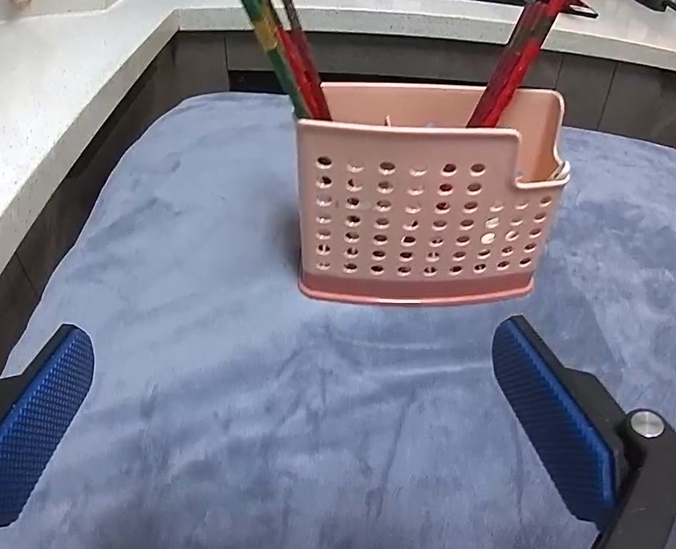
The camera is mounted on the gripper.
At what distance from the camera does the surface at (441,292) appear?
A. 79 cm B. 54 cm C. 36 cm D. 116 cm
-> C
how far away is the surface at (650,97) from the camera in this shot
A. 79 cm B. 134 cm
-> A
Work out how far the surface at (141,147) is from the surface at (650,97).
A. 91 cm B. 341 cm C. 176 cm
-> A
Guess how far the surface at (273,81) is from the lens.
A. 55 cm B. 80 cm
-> B
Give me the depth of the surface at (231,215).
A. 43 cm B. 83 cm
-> A
